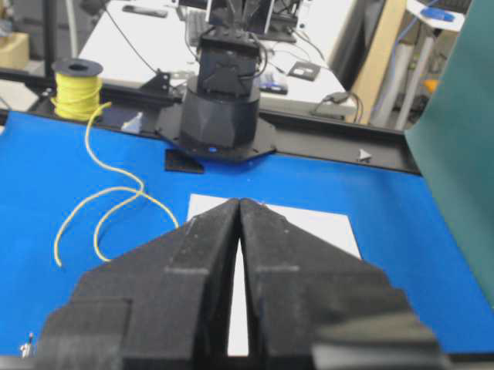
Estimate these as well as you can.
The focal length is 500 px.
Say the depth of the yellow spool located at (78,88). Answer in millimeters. 752 millimeters
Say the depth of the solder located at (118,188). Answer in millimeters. 625 millimeters
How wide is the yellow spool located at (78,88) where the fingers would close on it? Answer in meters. 0.064 meters
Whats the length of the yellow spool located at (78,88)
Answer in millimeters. 96 millimeters
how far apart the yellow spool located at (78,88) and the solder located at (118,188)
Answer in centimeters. 21.8 centimeters
